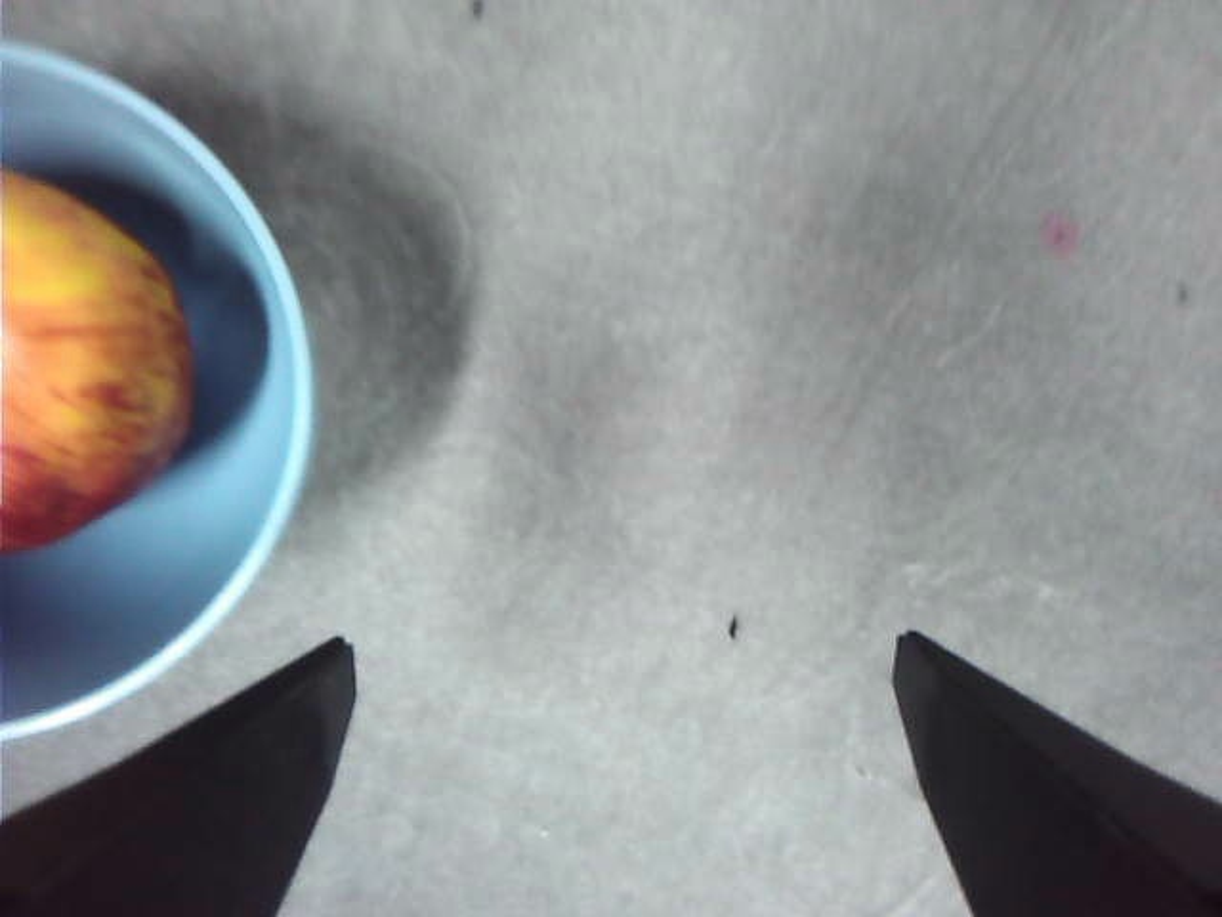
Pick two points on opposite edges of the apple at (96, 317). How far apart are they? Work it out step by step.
True size ≈ 5.6 cm
Endpoints: (96, 209), (96, 516)
Size in pixels = 516 - 209 = 307 px
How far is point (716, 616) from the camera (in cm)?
21.6
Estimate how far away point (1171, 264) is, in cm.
23.0
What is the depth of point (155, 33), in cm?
20.2
